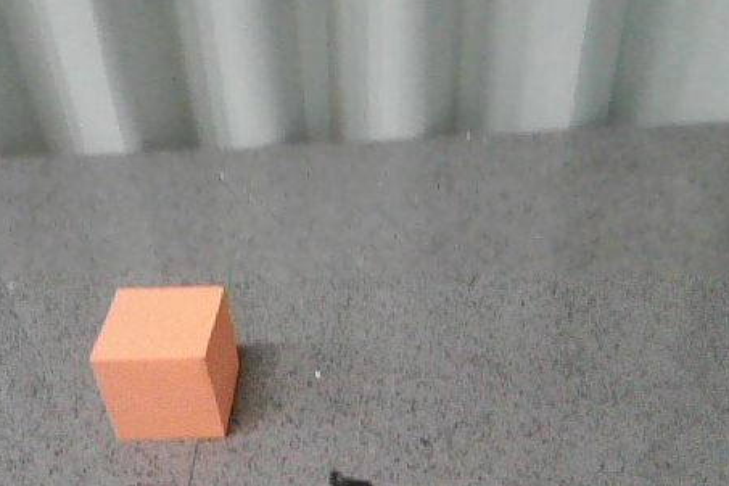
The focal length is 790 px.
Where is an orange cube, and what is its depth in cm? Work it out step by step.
Position in the image: (166, 356)
Endpoints: (162, 288), (167, 438)
Size in the image = sqrt((167 - 162)**2 + (438 - 288)**2) = 150 px
Actual size ~ 8.2 cm
Distance from the camera = focal length * actual size / size in the image = 790 * 8.2 / 150 = 43.2 cm
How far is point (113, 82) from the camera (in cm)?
66.2
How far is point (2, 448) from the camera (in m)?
0.44
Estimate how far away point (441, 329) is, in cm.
49.3
